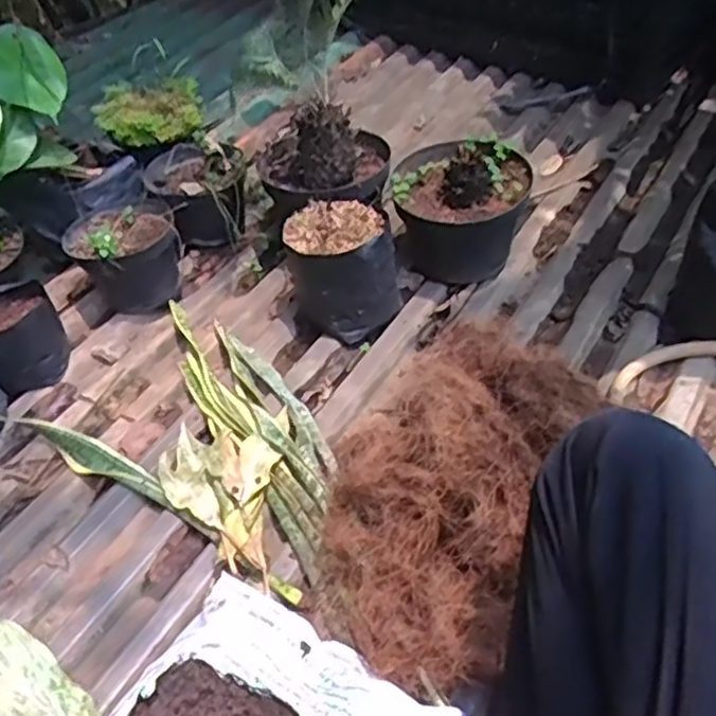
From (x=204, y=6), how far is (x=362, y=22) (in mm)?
411

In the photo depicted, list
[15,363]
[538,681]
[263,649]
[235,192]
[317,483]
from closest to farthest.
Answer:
[538,681] < [263,649] < [317,483] < [15,363] < [235,192]

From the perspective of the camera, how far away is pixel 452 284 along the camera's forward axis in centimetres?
113.4

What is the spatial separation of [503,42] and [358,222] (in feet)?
2.888

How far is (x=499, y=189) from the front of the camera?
1110mm

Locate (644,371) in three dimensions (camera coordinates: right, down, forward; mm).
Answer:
(392, 18, 997)

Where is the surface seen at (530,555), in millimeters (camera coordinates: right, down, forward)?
(124, 142, 521)

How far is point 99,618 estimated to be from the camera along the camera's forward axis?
801 millimetres

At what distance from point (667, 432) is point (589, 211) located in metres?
0.830

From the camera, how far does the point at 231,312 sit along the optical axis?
44.76 inches

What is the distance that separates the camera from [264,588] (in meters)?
0.803

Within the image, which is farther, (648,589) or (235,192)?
(235,192)

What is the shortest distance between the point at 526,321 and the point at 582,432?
0.621 meters

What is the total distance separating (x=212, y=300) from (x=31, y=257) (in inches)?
12.90

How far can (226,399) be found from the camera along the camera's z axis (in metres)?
1.000

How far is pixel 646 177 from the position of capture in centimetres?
134.7

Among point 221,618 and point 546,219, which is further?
point 546,219

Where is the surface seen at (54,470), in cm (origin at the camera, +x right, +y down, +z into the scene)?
(-39.9, 14.8, 96.1)

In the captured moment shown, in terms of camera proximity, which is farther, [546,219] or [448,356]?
[546,219]

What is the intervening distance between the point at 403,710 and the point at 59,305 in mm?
867

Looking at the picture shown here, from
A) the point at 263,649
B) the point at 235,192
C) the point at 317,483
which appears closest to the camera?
the point at 263,649

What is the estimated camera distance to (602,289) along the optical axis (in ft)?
3.672

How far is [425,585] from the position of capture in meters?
0.710
